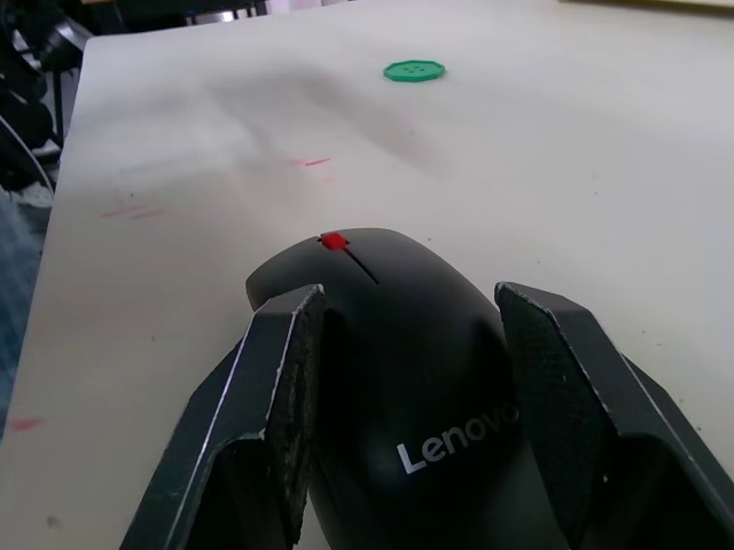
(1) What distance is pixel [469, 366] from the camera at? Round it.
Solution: 4 in.
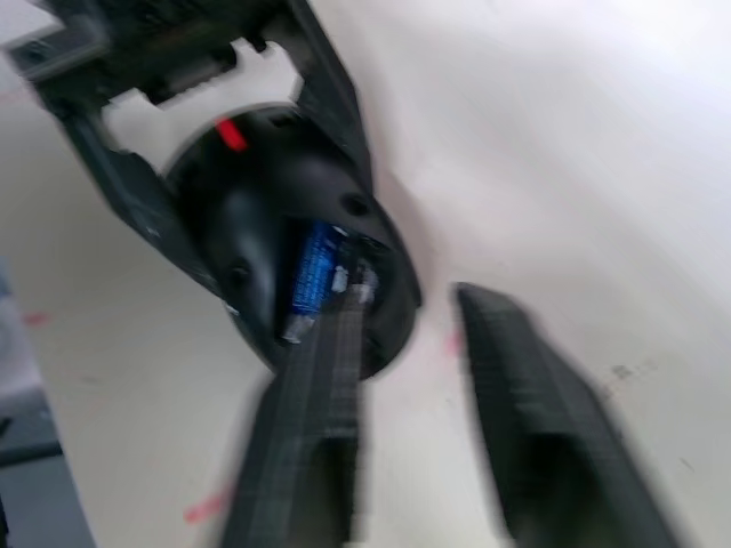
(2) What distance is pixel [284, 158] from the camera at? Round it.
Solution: 6 in.
